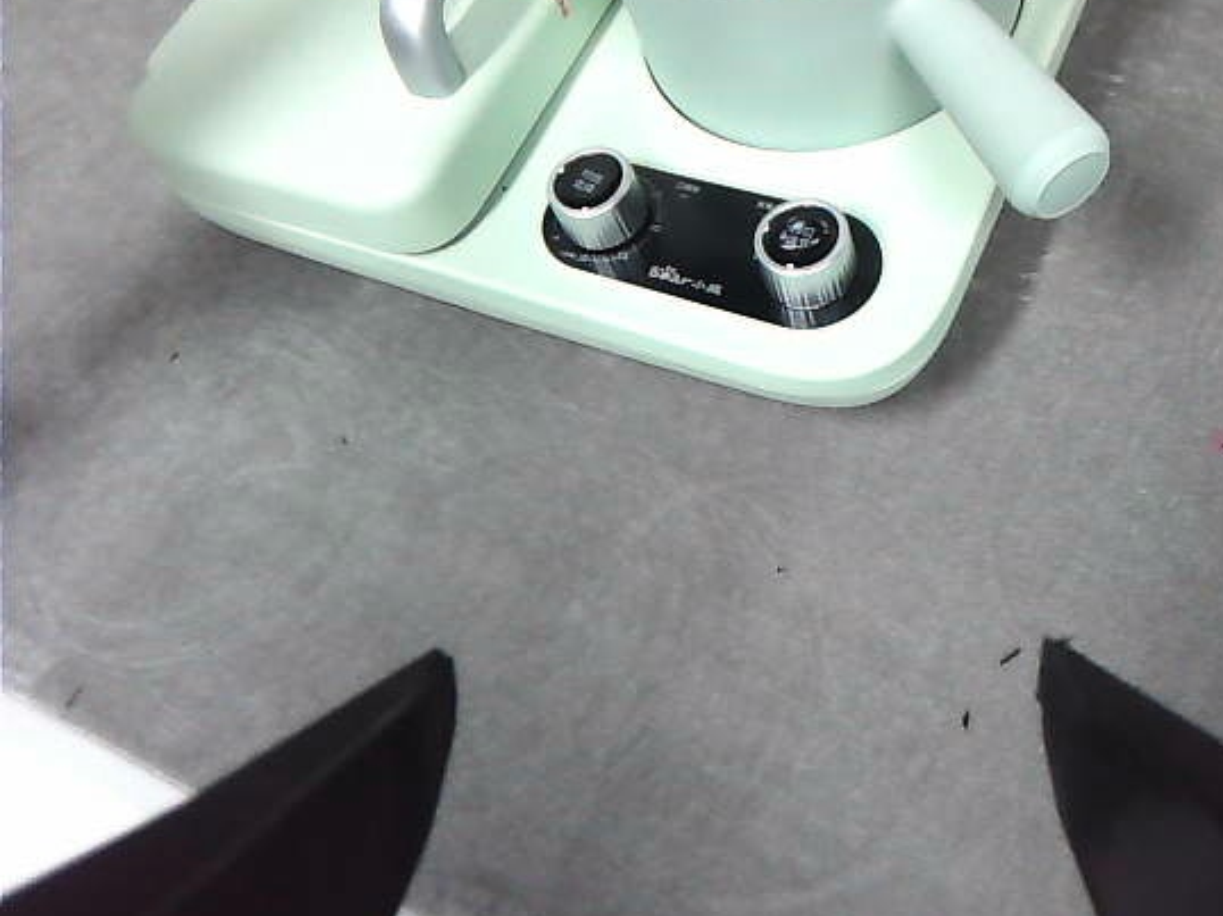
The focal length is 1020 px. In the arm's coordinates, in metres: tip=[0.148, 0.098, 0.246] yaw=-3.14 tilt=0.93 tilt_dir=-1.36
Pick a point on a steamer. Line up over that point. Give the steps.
Steamer: pixel (796, 30)
Spot straight below the gripper: (940, 899)
Offset right in the image ≈ -0.013 m
Offset up in the image ≈ 0.246 m
Image right, in the arm's axes = (cos(yaw), sin(yaw)) = (cos(-3.14), sin(-3.14)) = (-1.000, -0.002)
Image up, in the arm's axes = (-sin(yaw), cos(yaw)) = (0.002, -1.000)
Move = offset right × image right + offset up × image up = -0.013 × (-1.000, -0.002) + 0.246 × (0.002, -1.000) = (0.013, -0.246) m
New position = tip + move = (0.148, 0.098) + (0.013, -0.246) = (0.161, -0.148) m
Distance to move = √(0.013² + (-0.246)²) = 0.246 m
Lined up already (within 0.02 m)? 0.246 ≥ 0.02, so no
